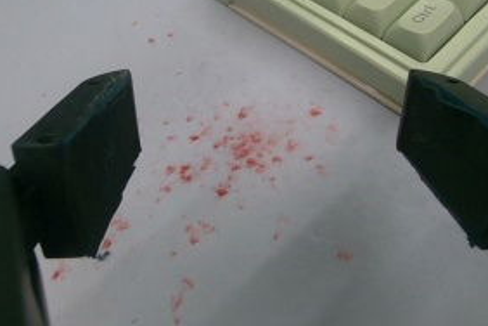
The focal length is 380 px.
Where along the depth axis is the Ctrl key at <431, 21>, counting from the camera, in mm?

128

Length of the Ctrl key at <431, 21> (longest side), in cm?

2

